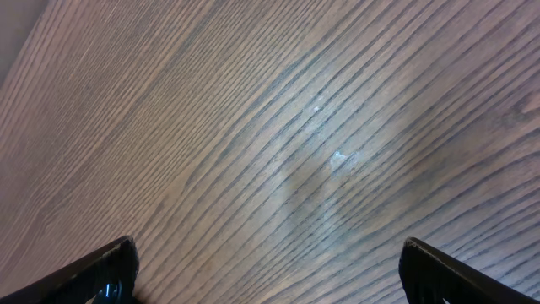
Relative to the camera, is point column 296, row 257 nearer than point column 504, row 83?
1: No 2: Yes
1

Using depth, how far is point column 504, row 83 from point column 15, row 260?
1: 104.1 cm 2: 12.4 cm 3: 25.2 cm 4: 51.2 cm
4

distance from camera to point column 515, row 189?
1: 29.2 cm 2: 16.1 cm 3: 96.2 cm 4: 53.0 cm
2

How far does point column 15, row 260 lie from the point of view of this shot?
1: 209.6 cm 2: 61.5 cm 3: 113.6 cm 4: 33.3 cm
4

How far away from the viewer does point column 369, row 62 sit?
1: 12.9 cm 2: 18.4 cm
2

